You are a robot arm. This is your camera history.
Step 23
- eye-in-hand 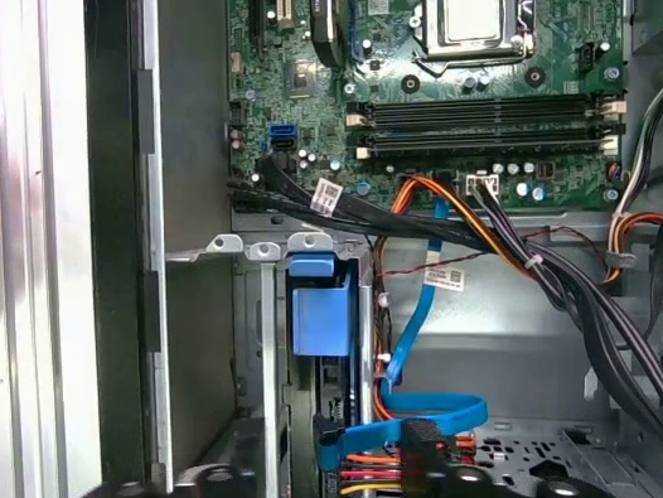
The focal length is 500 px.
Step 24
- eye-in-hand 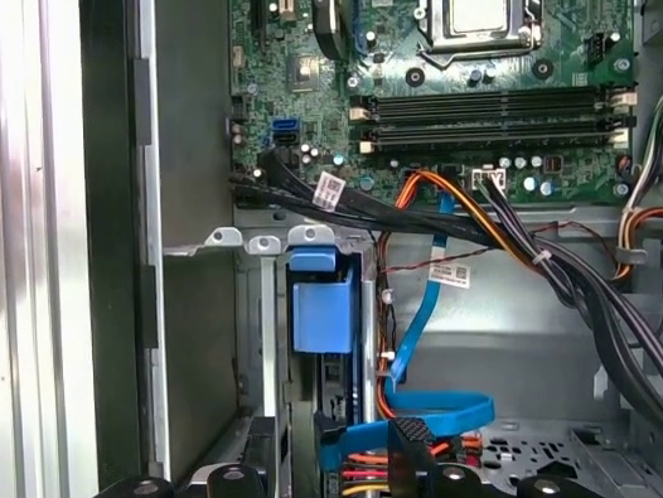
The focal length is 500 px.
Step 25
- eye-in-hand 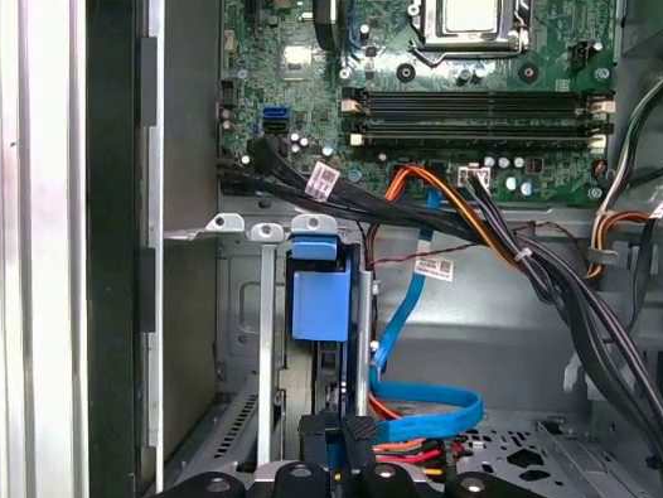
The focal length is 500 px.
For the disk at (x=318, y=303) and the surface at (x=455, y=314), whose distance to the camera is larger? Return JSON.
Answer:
{"result": "surface at (x=455, y=314)"}
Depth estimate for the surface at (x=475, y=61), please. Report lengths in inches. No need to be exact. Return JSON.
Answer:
{"result_in": 13}
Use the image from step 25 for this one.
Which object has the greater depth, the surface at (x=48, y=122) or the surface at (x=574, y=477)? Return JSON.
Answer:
{"result": "surface at (x=48, y=122)"}
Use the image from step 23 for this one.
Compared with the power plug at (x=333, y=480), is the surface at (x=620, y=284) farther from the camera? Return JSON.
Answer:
{"result": true}
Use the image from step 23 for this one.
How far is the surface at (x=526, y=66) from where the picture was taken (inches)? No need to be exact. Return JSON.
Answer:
{"result_in": 12}
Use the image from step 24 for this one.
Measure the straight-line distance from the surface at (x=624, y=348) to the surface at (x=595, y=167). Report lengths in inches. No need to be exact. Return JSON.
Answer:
{"result_in": 5}
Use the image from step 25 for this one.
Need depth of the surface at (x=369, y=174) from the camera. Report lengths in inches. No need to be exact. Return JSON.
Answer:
{"result_in": 13}
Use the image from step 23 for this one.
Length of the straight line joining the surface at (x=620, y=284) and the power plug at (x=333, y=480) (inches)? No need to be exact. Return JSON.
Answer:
{"result_in": 8}
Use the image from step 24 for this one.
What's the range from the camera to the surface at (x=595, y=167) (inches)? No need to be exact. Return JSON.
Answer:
{"result_in": 12}
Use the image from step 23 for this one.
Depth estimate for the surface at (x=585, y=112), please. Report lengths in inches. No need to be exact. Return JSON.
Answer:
{"result_in": 12}
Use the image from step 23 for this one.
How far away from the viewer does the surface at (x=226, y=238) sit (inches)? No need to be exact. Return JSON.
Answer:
{"result_in": 8}
